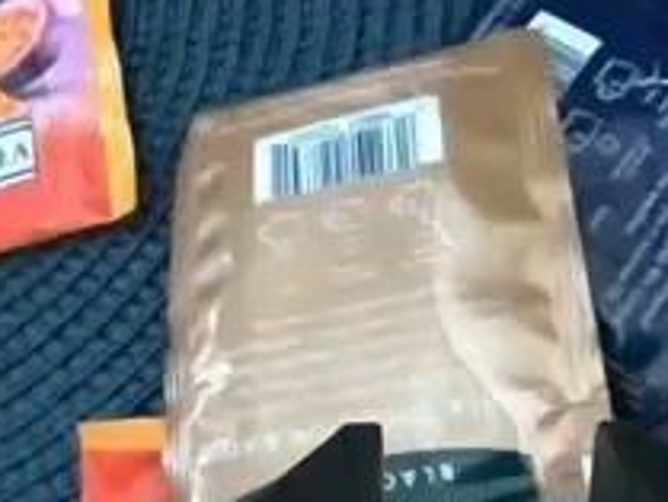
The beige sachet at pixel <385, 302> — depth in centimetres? 15.3 centimeters, roughly.
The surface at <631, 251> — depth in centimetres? 15.6 centimeters, roughly.
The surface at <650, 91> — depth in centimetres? 16.4 centimeters, roughly.
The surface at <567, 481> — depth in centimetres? 13.6 centimeters, roughly.
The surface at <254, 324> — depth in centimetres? 15.9 centimeters, roughly.
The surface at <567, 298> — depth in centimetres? 14.7 centimeters, roughly.
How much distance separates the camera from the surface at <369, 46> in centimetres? Estimated at 18.6 centimeters.
